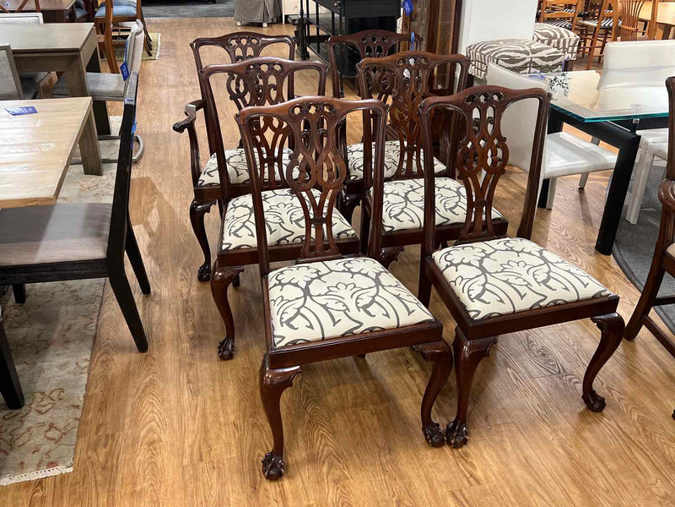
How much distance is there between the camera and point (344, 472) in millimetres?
1698

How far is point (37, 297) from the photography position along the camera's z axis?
2475mm

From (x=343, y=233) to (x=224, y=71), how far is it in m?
0.79

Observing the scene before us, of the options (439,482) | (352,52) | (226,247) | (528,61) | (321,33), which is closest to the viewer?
(439,482)

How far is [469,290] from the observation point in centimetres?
168

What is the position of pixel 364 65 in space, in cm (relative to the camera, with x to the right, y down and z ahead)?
(11, -72, 229)

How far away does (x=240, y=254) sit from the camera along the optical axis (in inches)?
78.0

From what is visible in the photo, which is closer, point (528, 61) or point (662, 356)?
point (662, 356)

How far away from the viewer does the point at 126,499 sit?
1620 millimetres

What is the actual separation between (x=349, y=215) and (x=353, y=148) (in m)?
0.36

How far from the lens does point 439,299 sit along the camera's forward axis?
8.17ft

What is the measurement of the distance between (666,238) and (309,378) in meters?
1.29

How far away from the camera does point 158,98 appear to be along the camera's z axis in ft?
16.9

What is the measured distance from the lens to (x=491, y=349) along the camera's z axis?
2.18 meters

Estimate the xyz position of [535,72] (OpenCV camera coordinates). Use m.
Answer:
(1.10, -1.01, 3.30)

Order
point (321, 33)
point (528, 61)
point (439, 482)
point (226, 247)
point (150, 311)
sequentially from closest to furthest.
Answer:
point (439, 482) → point (226, 247) → point (150, 311) → point (528, 61) → point (321, 33)

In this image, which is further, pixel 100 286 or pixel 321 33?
pixel 321 33

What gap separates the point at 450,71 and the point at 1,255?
279 cm

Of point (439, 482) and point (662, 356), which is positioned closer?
point (439, 482)

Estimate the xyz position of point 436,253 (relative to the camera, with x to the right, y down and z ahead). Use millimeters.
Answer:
(316, -1, 1891)

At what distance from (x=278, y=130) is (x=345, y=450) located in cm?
110

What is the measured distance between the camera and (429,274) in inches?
74.7

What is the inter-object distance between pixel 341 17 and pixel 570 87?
100 inches
